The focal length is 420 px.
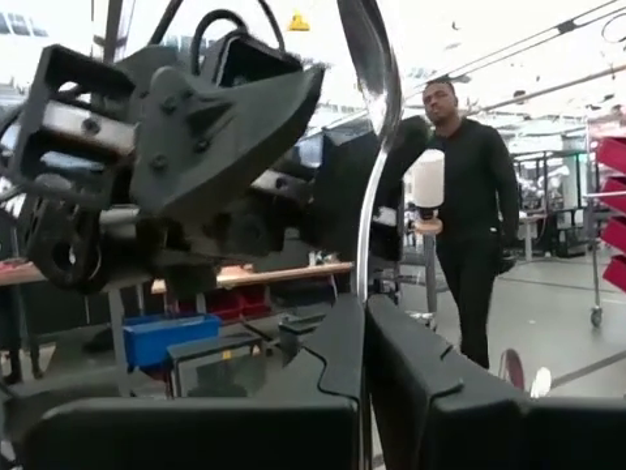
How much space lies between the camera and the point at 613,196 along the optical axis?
325.9 cm

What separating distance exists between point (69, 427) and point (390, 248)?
21.5 cm

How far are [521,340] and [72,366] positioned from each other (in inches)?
125.00

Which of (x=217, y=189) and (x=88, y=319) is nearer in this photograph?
(x=217, y=189)

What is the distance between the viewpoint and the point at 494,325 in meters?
3.56

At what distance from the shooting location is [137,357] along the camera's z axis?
7.550 ft

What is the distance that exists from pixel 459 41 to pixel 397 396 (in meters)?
4.83

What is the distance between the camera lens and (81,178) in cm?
17.0

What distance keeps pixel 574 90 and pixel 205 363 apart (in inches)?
197.57

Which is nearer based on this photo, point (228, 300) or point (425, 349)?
point (425, 349)

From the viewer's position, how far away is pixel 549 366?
268.8 centimetres

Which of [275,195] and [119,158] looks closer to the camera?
[119,158]

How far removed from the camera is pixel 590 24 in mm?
3719

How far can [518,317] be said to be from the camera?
146.20 inches

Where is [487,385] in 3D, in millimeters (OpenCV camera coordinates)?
(25, 22, 60)

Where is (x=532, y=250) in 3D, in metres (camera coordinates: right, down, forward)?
(2.814, 0.193, 5.296)

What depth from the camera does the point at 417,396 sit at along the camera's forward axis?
64 millimetres
